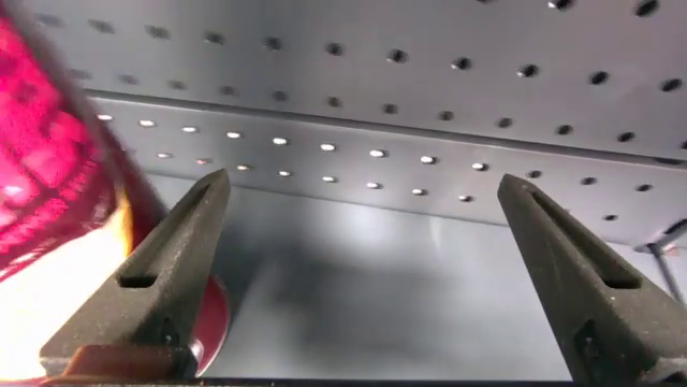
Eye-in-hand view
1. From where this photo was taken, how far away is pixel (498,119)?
I'd say 15.0 centimeters.
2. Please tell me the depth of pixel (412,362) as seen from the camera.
17.1 centimeters from the camera.
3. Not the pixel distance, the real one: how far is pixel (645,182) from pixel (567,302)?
They're about 11.8 centimeters apart.
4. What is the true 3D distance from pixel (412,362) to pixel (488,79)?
I get 13.5 centimeters.
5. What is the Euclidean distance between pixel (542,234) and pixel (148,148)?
It's about 21.4 centimeters.
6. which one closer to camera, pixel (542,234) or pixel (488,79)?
Pixel (542,234) is nearer the lens.
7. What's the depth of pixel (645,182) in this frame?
Depth: 15.9 centimeters.
